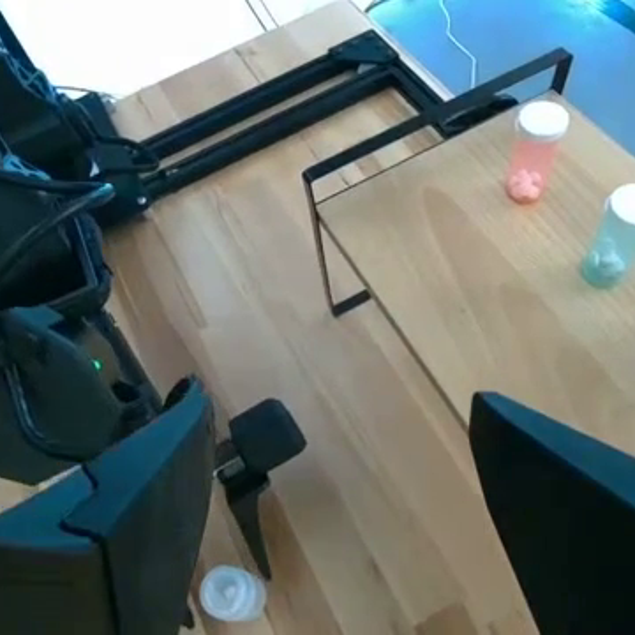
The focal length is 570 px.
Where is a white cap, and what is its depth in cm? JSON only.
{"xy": [542, 117], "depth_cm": 32.0}
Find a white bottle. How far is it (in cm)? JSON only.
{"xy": [233, 591], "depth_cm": 36.3}
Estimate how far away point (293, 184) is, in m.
0.600
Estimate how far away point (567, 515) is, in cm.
7.5
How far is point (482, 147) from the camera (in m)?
0.399
